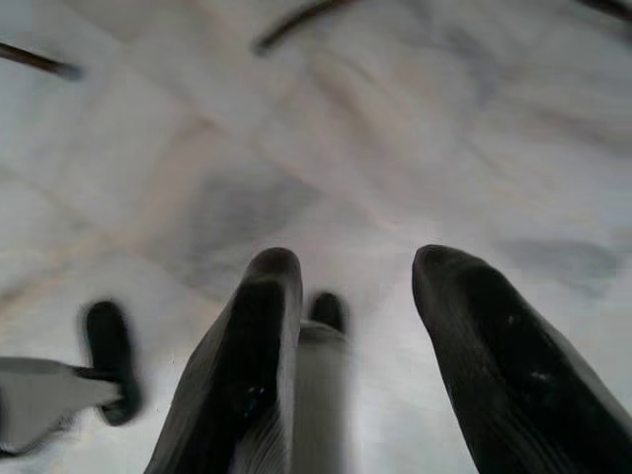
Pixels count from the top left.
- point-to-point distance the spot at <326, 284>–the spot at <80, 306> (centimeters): 39.9
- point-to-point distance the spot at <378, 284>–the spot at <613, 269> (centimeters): 38.2
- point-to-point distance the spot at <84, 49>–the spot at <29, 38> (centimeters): 11.9
